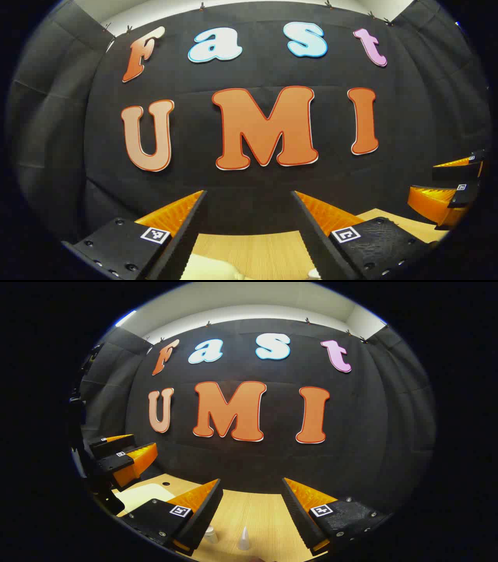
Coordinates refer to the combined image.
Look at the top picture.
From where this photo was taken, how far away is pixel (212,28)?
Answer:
0.475 meters
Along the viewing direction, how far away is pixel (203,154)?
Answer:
0.491 meters
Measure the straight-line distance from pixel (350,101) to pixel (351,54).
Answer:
0.232 meters
